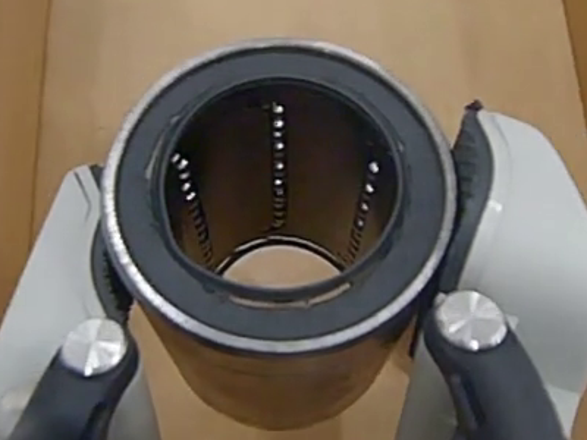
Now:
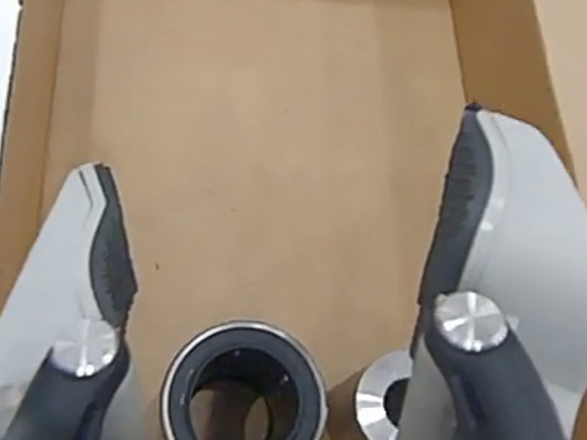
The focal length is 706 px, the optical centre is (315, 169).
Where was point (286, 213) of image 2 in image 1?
hidden
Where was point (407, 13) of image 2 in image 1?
out of view
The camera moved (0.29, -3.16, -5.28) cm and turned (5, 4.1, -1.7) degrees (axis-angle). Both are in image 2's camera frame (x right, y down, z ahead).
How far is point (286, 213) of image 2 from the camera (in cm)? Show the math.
Same point in image 1: hidden, so can't triangulate
Depth by eye ≈ 31.9 cm
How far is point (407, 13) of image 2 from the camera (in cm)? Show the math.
Same point in image 1: out of view, so can't triangulate
Depth by eye ≈ 37.5 cm
